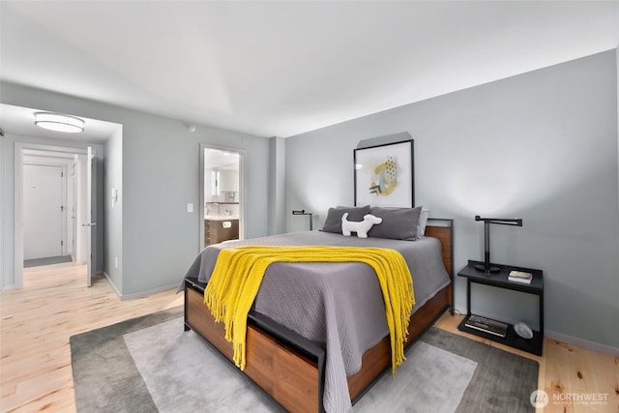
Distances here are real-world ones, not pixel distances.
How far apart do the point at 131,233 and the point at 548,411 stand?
4.22 metres

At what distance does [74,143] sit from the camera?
165 inches

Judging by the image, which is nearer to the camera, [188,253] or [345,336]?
[345,336]

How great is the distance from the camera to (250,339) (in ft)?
5.53

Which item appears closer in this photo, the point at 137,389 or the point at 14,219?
the point at 137,389

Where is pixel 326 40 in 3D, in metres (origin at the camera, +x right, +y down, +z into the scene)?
(0.13, -1.25, 1.97)

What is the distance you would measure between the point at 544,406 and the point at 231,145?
453cm

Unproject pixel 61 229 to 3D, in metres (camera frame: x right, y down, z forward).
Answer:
(-5.23, 0.49, 5.54)

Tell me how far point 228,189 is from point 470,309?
5582mm

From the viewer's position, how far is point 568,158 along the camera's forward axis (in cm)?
229

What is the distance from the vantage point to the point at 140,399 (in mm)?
1622

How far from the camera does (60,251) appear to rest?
555 cm

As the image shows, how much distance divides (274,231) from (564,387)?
3988 millimetres

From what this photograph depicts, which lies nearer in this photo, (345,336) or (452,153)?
(345,336)

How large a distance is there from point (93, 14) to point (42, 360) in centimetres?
255

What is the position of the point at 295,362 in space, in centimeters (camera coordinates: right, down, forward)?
(-7, 83, 139)

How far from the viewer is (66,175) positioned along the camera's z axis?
5.48 metres

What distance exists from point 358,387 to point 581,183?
8.13 ft

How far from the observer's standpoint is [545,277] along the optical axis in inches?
93.8

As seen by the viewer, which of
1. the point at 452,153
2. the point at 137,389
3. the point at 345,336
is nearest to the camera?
the point at 345,336

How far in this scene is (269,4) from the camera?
1608 millimetres

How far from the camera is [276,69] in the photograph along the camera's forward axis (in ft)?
7.82

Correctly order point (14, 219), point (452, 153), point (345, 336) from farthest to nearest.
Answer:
point (14, 219), point (452, 153), point (345, 336)
